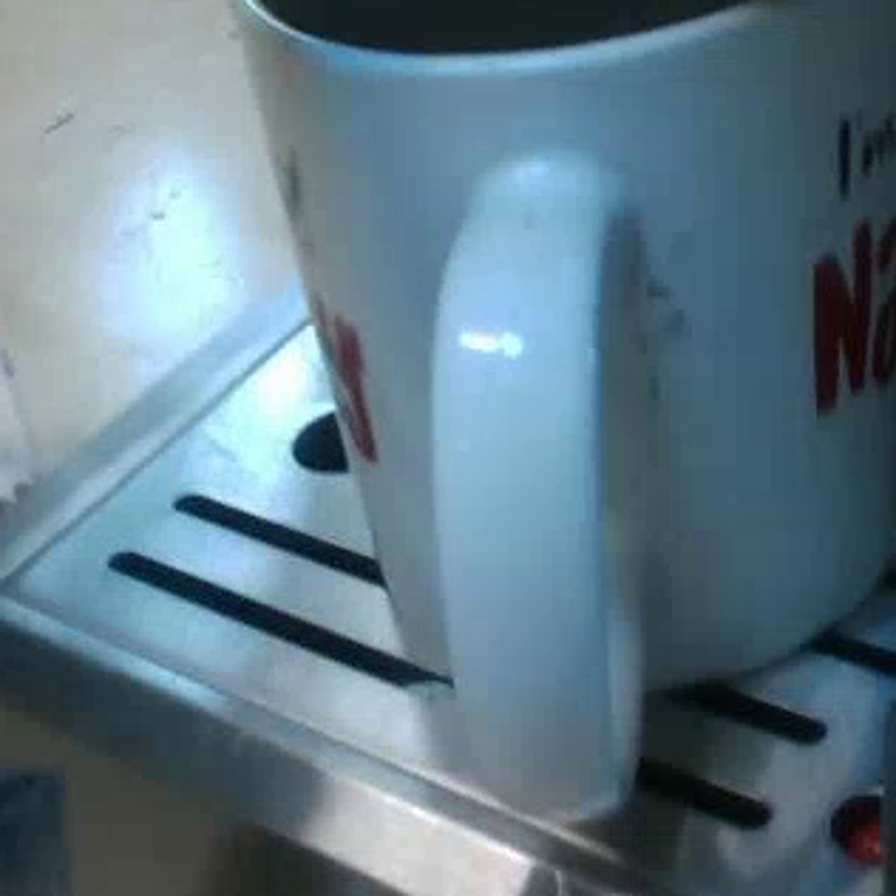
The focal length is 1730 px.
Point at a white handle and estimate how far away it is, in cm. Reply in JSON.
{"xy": [542, 381], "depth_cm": 16.6}
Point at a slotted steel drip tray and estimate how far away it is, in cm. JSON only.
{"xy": [171, 630], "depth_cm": 26.0}
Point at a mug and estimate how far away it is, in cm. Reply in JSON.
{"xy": [585, 63], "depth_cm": 17.6}
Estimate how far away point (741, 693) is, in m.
0.233
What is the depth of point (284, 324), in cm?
32.5
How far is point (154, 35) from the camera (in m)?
0.571
